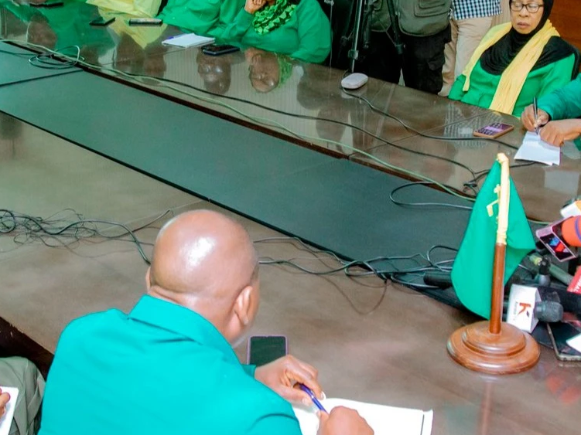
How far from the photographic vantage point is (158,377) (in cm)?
148

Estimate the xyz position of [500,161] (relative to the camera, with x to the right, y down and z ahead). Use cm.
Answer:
(39, -10, 198)

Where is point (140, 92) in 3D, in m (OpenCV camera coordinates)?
(-0.53, -0.44, 3.80)

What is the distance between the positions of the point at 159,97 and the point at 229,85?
0.28 meters

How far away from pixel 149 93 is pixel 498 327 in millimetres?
2029

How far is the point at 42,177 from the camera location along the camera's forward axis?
301 cm

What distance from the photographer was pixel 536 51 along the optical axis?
143 inches

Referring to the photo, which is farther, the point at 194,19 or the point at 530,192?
the point at 194,19

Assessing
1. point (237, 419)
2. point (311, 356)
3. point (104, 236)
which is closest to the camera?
point (237, 419)

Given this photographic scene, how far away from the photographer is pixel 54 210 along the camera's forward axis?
279cm

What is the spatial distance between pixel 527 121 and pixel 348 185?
757 mm

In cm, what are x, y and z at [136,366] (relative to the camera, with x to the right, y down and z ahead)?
(-21, 20, 149)

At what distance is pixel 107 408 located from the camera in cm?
150

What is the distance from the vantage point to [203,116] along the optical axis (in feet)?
11.6

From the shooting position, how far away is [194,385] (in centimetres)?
146

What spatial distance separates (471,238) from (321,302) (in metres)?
0.38

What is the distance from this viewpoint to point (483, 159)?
313 cm

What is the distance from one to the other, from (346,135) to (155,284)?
180 cm

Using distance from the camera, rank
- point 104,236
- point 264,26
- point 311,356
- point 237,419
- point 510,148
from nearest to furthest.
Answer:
point 237,419
point 311,356
point 104,236
point 510,148
point 264,26

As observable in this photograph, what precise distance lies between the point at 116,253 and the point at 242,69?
67.0 inches

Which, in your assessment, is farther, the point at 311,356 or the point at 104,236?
the point at 104,236

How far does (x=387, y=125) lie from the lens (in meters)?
3.42

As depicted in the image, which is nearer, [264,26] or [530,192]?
[530,192]
